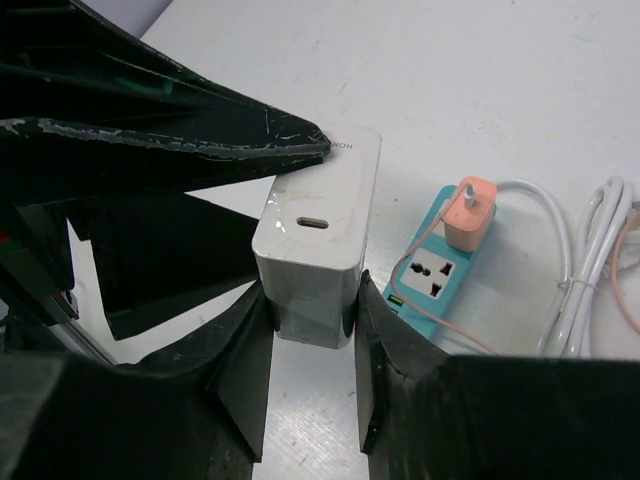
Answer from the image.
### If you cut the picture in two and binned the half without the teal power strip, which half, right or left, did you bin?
Left

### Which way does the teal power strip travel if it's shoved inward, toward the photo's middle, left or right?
Left

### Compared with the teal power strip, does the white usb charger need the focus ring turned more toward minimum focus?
Yes

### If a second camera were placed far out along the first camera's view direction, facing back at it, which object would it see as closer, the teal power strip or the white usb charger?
The teal power strip

